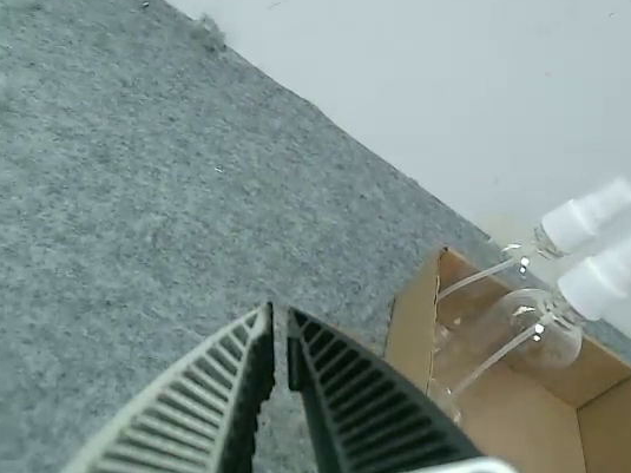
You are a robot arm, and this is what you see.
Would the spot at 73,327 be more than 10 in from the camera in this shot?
no

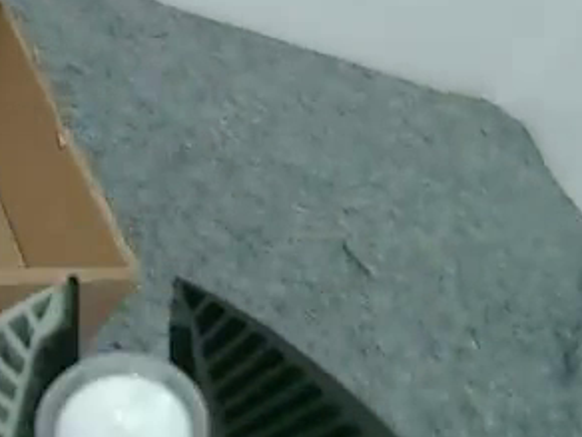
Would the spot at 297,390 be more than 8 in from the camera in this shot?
no

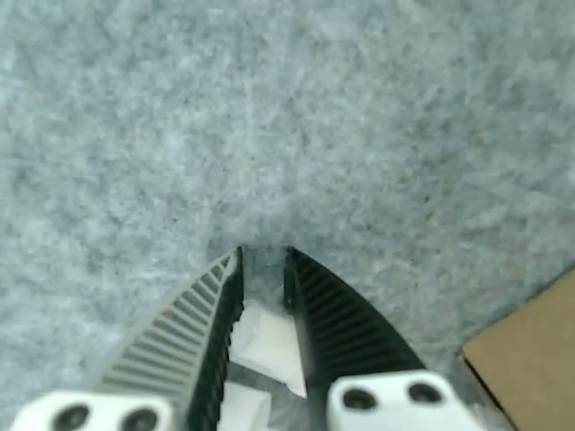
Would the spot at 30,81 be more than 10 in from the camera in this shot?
no

